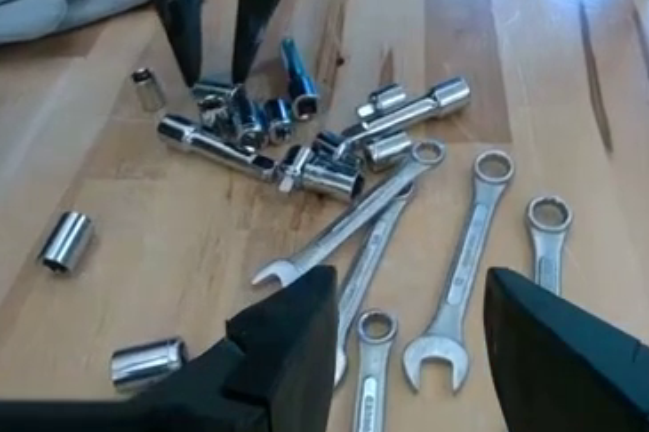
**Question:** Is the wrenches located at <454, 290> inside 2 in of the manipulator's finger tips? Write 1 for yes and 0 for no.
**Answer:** 0

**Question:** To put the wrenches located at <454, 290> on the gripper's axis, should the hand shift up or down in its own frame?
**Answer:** down

